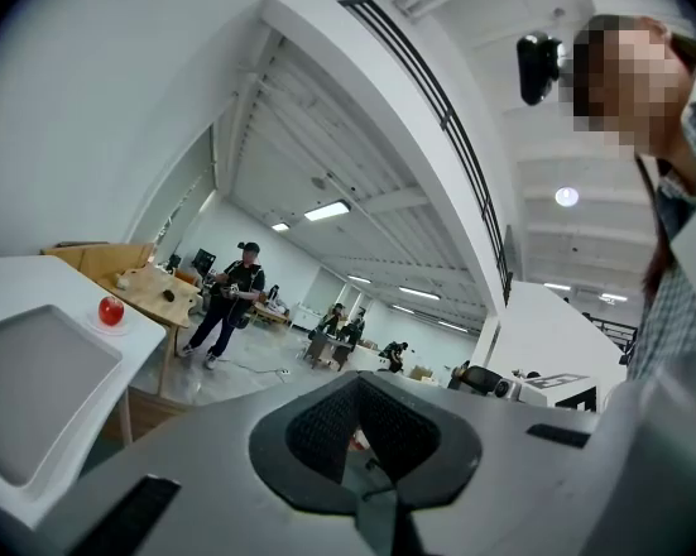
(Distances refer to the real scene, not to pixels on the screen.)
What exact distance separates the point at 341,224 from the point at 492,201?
2.678m

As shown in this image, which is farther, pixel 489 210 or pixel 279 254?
pixel 279 254

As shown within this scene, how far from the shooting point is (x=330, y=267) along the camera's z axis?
219.04 inches

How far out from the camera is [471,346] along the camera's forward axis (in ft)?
15.430

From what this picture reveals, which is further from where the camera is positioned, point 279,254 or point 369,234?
point 279,254

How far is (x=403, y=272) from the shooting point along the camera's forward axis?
4313mm

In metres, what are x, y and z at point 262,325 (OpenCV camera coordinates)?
(-2.296, 1.260, 4.775)

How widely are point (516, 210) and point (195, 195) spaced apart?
602.4cm

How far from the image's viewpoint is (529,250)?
10.917 ft

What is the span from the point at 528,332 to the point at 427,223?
12.377 feet

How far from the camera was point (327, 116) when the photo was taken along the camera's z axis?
1.480 metres

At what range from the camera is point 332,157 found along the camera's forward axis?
6.518 feet

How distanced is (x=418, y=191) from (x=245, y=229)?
4504mm

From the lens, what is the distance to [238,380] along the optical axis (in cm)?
202.0

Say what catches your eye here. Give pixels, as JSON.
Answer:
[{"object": "small pale plate", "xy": [115, 330]}]

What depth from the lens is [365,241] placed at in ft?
12.602

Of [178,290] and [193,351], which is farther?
[193,351]

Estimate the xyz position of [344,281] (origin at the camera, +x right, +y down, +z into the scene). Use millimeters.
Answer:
(-111, 92, 5542)
